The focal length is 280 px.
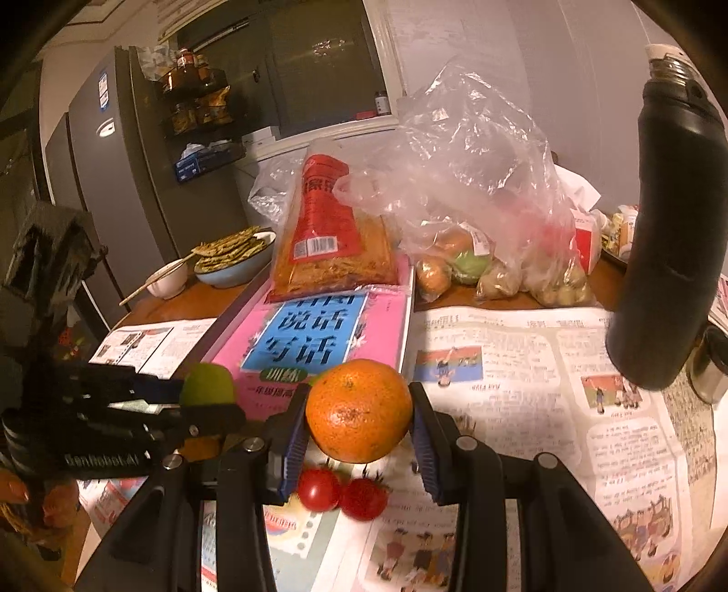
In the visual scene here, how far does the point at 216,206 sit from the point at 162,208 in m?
0.352

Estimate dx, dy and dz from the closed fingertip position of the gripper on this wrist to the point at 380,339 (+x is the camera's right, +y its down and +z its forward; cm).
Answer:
(1.7, -1.6, 14.2)

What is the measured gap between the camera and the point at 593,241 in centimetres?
27.7

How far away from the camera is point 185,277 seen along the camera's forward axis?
1.750 feet

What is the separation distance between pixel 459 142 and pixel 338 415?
0.966 ft

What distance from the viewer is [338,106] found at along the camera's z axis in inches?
42.10

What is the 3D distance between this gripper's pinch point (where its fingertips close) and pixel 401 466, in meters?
0.084

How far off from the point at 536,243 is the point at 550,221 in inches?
1.38

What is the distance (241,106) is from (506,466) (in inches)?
68.33

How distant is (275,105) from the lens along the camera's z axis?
1094mm

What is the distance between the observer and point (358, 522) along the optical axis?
0.144 metres

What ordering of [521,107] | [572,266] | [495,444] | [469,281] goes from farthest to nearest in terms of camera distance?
1. [469,281]
2. [572,266]
3. [521,107]
4. [495,444]

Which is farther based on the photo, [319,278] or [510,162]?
[319,278]

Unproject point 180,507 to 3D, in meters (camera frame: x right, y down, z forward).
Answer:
(-0.047, 0.049, 0.048)

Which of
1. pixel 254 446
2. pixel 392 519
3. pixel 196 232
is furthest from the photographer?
pixel 196 232

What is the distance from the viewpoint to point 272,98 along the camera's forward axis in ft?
3.515

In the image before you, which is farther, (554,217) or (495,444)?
(554,217)

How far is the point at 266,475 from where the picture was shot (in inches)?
2.71

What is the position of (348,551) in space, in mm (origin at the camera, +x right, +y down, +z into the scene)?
(-8, 143, 128)

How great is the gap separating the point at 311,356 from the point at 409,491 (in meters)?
0.159

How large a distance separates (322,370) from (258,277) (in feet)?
0.707

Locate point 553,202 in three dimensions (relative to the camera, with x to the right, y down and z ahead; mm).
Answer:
(179, -108, 199)

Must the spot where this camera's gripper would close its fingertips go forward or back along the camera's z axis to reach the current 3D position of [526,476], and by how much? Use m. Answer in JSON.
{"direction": "back", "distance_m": 0.066}

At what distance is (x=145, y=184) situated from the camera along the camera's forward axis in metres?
0.700

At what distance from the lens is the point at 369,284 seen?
0.343 m

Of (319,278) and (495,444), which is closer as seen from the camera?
(495,444)

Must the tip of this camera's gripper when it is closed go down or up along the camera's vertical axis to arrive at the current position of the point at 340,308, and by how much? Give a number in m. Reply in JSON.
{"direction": "up", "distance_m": 0.048}
